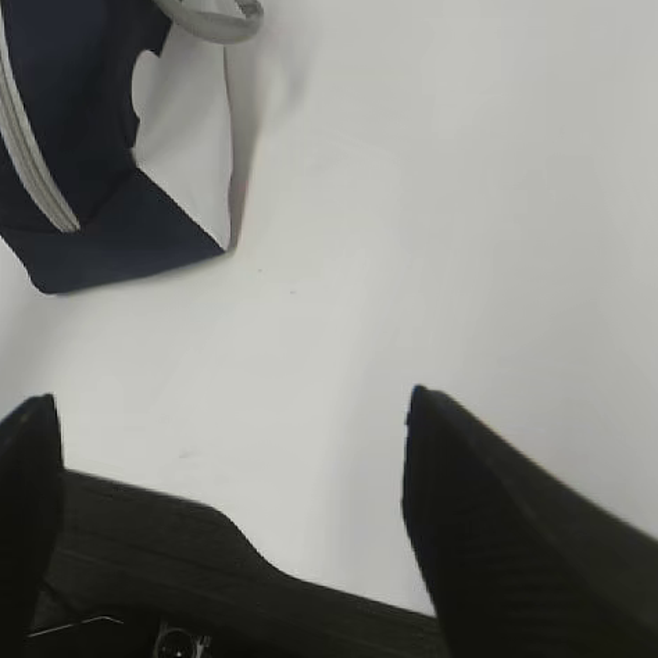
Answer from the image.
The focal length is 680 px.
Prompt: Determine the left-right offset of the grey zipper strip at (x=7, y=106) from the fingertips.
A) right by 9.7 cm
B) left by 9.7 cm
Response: B)

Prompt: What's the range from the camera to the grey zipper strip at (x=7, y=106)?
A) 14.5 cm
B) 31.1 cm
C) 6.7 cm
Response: B)

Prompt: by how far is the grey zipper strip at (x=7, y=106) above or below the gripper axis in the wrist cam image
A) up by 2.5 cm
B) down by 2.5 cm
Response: A)

